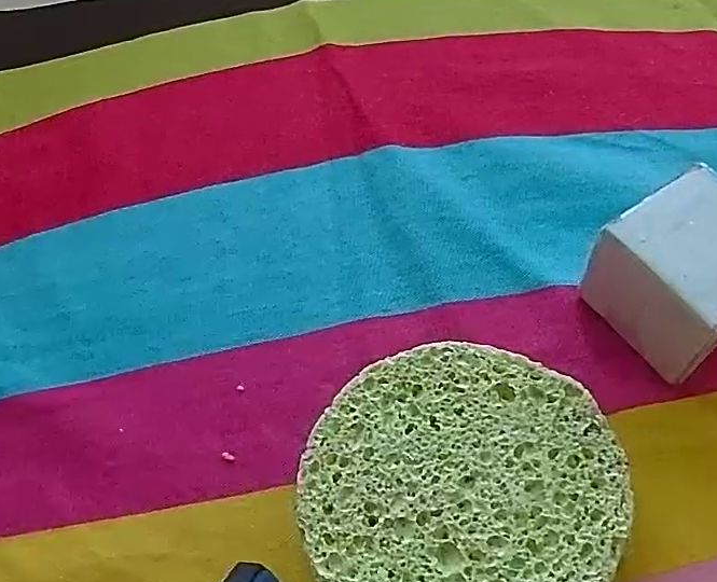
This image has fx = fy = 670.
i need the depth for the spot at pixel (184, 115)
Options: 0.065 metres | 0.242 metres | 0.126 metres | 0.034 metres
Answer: 0.242 metres
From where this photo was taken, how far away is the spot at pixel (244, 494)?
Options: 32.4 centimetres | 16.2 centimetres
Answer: 16.2 centimetres
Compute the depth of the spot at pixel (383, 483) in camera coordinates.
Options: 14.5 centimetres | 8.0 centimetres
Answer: 14.5 centimetres
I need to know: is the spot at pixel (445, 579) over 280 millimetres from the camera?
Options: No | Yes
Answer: No
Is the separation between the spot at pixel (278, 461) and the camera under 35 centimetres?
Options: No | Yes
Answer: Yes
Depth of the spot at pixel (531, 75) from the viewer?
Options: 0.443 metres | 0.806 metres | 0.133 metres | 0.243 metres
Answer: 0.243 metres
